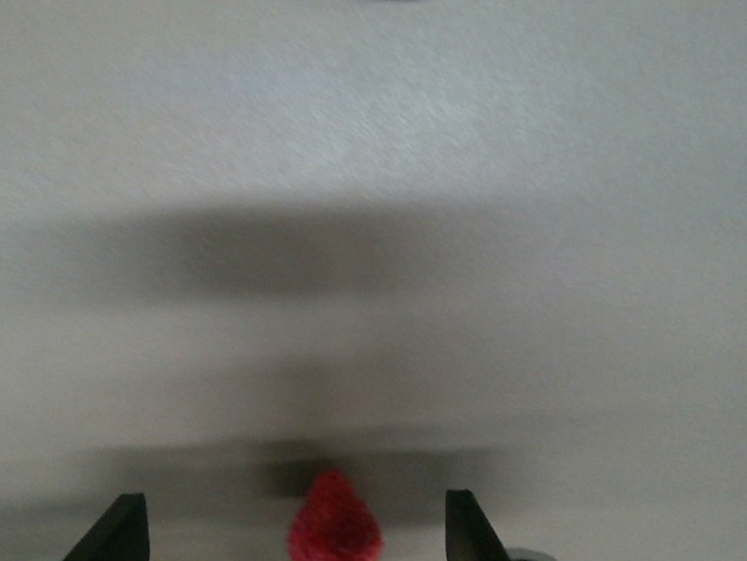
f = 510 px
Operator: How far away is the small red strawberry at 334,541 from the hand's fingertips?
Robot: 0.7 inches
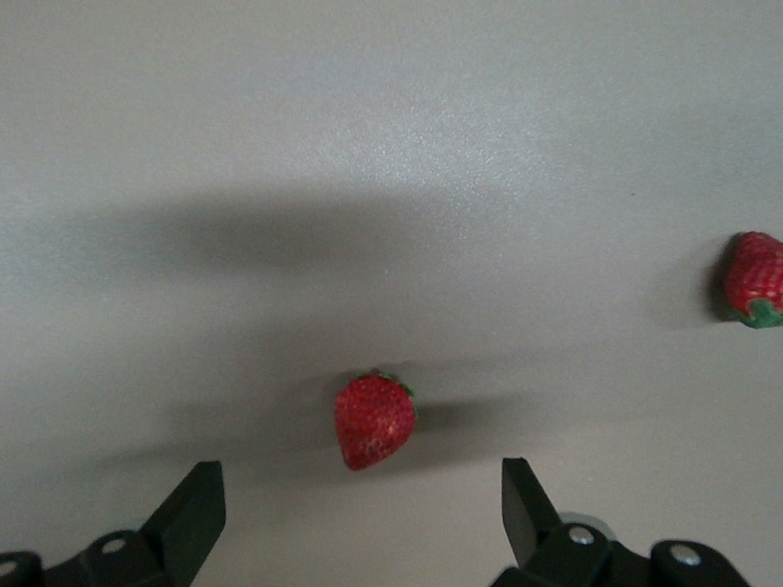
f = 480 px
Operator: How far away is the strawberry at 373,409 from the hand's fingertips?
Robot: 0.8 inches
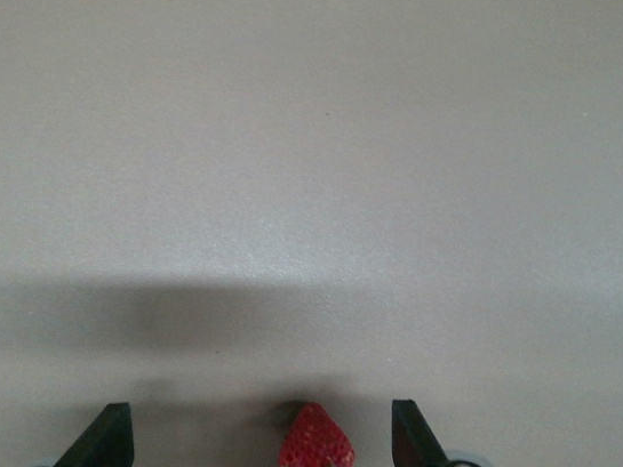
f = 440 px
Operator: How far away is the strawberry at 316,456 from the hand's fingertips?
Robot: 1.3 inches
